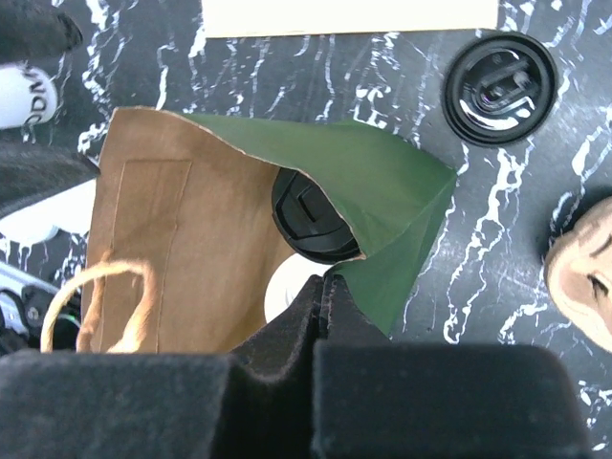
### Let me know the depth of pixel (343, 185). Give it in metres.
0.176 metres

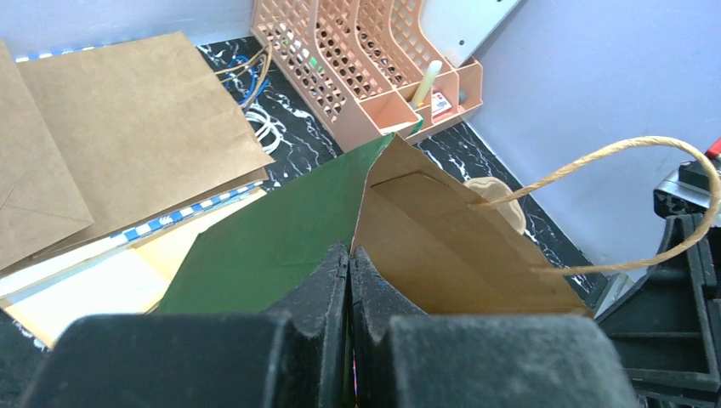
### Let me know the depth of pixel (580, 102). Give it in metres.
0.622 metres

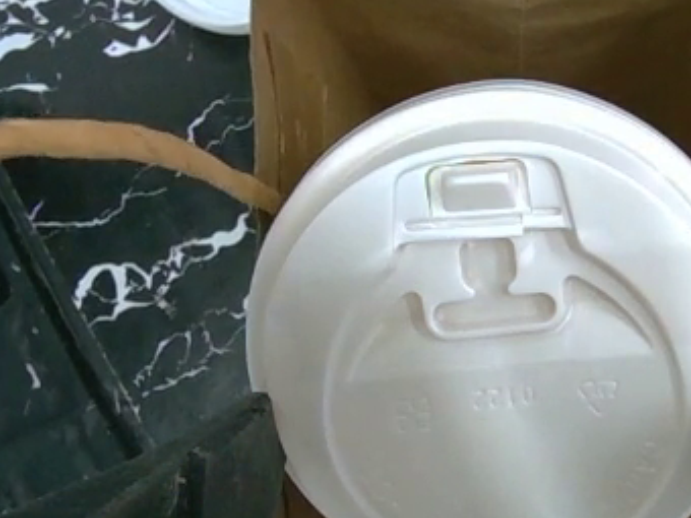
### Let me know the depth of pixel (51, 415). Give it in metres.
0.459 metres

